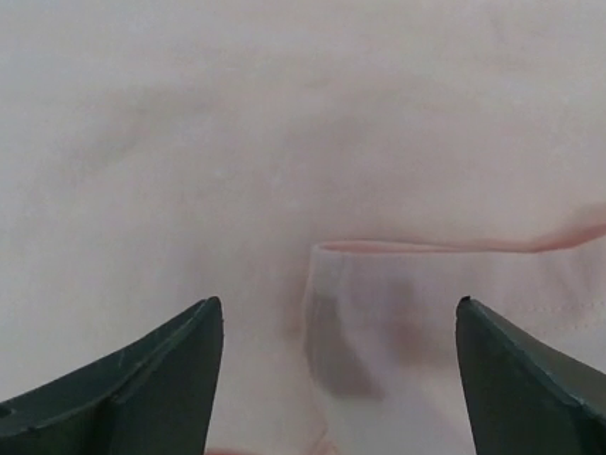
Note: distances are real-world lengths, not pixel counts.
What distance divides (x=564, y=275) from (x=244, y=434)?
125 mm

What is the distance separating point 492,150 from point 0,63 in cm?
16.1

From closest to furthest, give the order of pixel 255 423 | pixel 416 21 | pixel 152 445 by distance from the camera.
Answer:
pixel 152 445 < pixel 416 21 < pixel 255 423

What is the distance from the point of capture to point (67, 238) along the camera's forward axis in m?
0.192

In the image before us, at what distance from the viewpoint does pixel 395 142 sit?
18.2cm

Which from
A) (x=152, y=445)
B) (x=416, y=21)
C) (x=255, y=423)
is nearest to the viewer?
(x=152, y=445)

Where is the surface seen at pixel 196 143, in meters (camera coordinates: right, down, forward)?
(-0.035, -0.027, 0.186)

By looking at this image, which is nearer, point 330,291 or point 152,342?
point 152,342

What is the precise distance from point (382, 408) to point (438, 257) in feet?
0.188

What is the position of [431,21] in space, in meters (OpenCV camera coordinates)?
(0.041, -0.065, 0.176)

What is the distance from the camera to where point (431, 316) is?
0.188 m

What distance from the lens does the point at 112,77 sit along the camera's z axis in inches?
7.27

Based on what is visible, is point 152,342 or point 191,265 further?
point 191,265

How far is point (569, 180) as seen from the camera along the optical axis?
18.0 centimetres

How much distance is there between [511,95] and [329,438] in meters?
0.133

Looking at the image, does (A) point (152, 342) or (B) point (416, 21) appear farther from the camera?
(B) point (416, 21)

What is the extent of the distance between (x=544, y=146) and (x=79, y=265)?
0.161 metres

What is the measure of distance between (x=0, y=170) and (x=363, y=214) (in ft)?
0.396

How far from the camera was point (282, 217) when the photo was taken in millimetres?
187

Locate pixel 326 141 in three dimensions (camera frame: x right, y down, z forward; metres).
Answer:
(0.008, -0.028, 0.183)

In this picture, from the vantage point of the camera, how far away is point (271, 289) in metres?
0.190

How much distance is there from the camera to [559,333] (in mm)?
186

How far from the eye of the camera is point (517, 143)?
180mm
